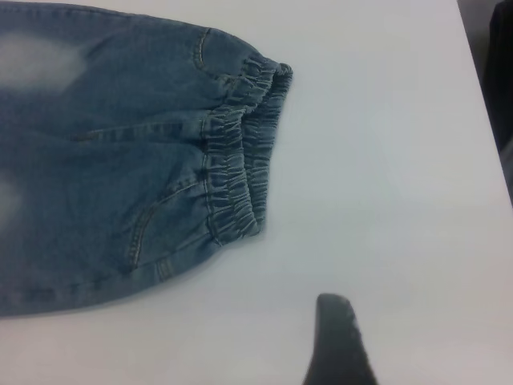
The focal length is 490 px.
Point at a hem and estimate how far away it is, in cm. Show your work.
Location: (239, 132)
Edge pixels: (206, 143), (270, 155)
Size in the image = √((270 - 206)² + (155 - 143)²) = 65 px
Real size ≈ 6.9 cm
Distance from the camera = focal length · real size / size in the image = 490 · 6.9 / 65 = 52.0 cm
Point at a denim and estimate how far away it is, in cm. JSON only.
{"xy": [180, 142], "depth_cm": 51.4}
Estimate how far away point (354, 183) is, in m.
0.475
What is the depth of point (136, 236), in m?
0.457
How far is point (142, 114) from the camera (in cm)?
53.8
